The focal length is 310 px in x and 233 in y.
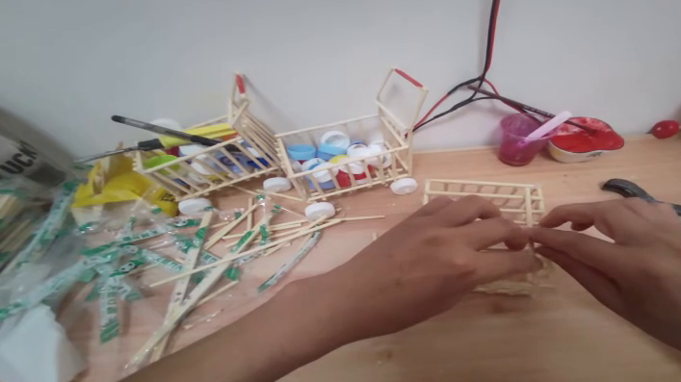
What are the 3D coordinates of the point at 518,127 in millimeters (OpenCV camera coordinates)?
(233, -111, 362)

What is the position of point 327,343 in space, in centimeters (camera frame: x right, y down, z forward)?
(-0.6, 10.9, 16.9)

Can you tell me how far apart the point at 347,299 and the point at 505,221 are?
4.32 inches

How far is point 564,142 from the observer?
1.205 ft

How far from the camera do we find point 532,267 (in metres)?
0.176

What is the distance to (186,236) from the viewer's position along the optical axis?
15.06 inches

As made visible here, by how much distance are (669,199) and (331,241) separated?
403 mm

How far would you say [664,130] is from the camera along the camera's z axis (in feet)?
1.123

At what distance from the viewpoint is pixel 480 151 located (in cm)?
40.1

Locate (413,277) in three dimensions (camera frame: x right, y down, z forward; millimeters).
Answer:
(38, 61, 156)

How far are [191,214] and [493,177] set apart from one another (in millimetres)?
381

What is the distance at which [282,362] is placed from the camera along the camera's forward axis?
17.1cm

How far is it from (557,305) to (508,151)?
0.808 feet

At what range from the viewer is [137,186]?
412 mm

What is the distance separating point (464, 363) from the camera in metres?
0.225

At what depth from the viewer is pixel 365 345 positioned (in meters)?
0.257
